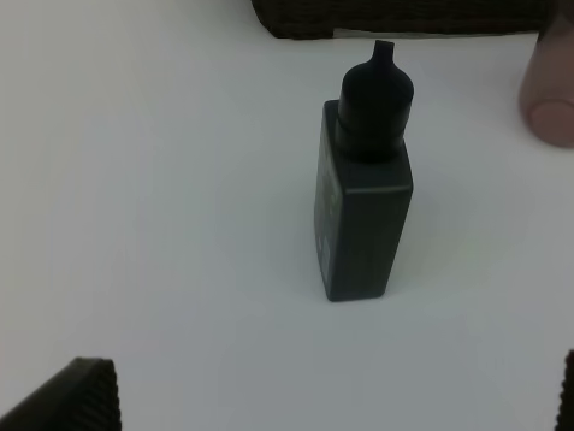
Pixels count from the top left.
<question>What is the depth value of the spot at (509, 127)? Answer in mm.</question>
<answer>497 mm</answer>
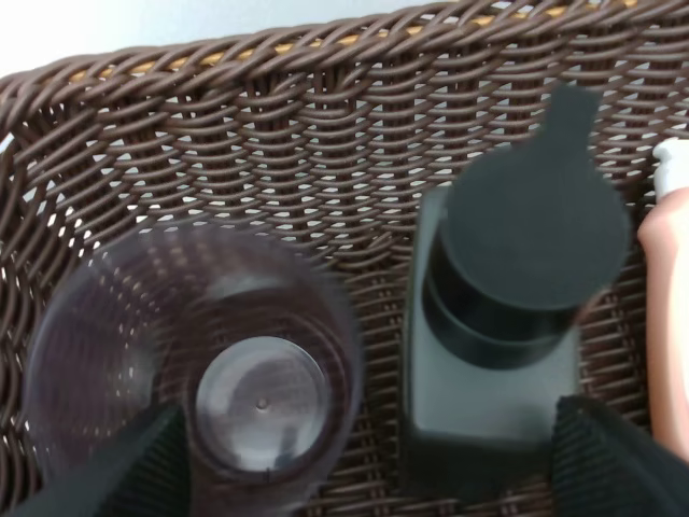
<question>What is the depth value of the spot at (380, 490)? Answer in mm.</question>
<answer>225 mm</answer>
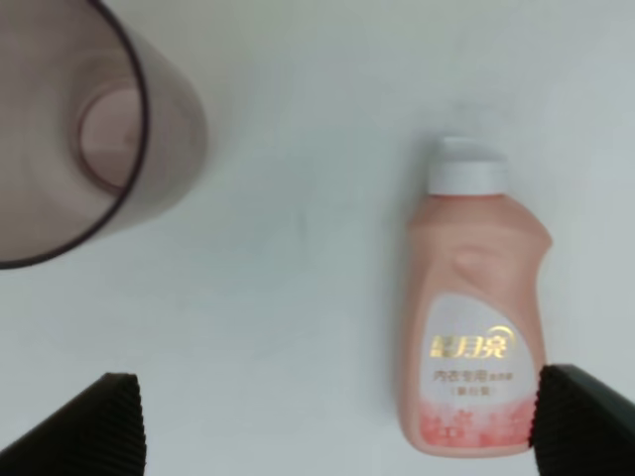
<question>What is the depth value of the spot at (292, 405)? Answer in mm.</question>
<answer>240 mm</answer>
